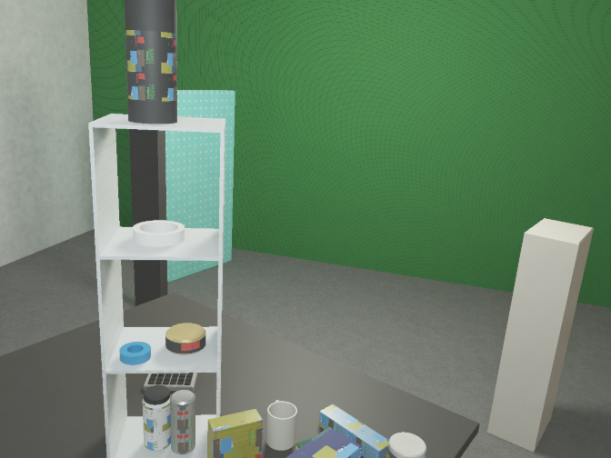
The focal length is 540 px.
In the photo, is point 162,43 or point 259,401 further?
point 259,401

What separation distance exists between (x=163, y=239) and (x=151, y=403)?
1.206 ft

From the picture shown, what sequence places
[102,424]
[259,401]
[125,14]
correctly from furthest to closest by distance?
[259,401] > [102,424] > [125,14]

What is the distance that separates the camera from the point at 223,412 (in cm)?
133.3

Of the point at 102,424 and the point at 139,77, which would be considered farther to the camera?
the point at 102,424

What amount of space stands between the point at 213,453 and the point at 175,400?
181 mm

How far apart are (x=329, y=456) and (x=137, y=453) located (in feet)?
1.92

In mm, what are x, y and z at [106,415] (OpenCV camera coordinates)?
(-398, 374, 1067)

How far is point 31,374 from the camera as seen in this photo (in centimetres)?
143.2

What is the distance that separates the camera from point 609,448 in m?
2.34

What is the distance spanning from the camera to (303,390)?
1446 millimetres

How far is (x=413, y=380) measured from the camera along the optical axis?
2.76m

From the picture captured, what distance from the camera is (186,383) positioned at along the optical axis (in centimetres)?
141.3

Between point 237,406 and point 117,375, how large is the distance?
0.34 meters

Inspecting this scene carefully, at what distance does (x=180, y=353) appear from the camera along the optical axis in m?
1.11

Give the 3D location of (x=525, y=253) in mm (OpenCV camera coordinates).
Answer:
(870, 99, 2135)

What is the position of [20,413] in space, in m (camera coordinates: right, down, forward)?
(-0.683, 0.443, 1.275)

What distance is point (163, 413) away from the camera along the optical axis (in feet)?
3.77

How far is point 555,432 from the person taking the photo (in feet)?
7.96

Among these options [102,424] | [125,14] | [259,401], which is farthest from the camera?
[259,401]

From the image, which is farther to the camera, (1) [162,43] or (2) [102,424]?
(2) [102,424]

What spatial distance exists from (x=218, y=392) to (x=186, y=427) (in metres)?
0.14

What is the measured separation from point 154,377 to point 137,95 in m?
0.81
